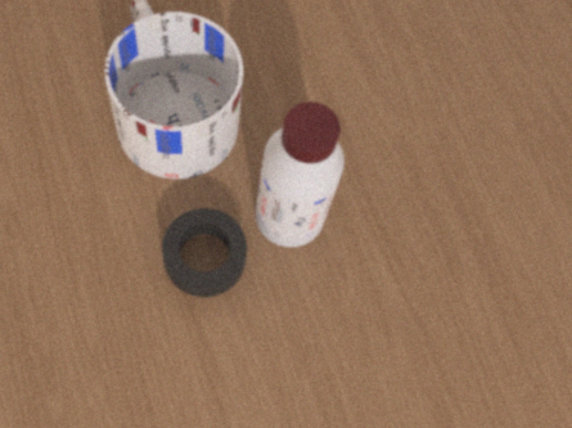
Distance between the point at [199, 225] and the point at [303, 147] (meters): 0.12
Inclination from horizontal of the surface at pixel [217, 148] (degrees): 89
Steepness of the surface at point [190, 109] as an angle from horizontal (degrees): 0
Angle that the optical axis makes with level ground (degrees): 67
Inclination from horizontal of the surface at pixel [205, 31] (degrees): 90
